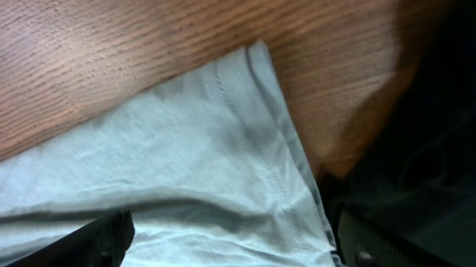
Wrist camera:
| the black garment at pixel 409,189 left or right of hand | right |
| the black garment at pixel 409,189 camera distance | 115 millimetres |
